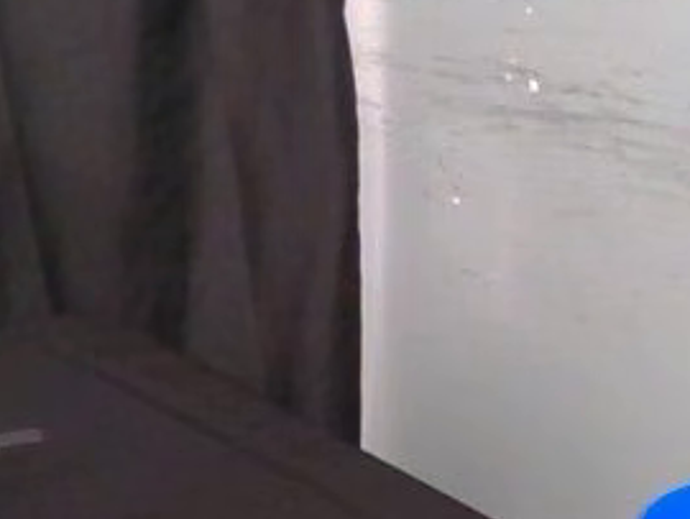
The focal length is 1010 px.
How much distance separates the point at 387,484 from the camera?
2.002 ft

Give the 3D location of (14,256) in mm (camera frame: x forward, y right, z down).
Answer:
(865, -284, -1)

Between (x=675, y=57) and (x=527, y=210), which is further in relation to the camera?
(x=527, y=210)

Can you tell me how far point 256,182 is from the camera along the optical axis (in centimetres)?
95.8

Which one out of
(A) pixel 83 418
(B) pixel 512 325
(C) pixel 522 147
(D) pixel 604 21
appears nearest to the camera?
(A) pixel 83 418

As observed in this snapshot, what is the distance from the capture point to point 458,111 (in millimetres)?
915

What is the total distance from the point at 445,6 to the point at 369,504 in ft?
1.58

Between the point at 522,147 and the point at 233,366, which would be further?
the point at 233,366

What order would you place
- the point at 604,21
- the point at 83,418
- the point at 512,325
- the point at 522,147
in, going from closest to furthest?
the point at 83,418, the point at 604,21, the point at 522,147, the point at 512,325

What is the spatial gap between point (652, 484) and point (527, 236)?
0.24 metres

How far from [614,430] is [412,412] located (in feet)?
0.84

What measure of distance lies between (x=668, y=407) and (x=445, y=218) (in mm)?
271

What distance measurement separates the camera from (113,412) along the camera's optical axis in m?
0.71

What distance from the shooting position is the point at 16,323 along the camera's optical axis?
87.8 cm

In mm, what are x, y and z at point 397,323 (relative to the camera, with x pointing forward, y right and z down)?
(1048, 55, 68)

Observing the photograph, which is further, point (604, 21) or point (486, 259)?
point (486, 259)

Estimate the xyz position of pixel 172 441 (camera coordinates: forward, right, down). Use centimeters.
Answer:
(67.3, -11.6, 12.3)

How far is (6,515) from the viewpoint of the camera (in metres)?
0.59

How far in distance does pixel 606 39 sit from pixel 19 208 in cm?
49.7

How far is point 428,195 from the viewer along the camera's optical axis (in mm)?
969

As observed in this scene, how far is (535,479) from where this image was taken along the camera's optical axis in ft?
3.13

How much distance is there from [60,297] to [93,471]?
0.30 meters

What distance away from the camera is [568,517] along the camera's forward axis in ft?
3.06
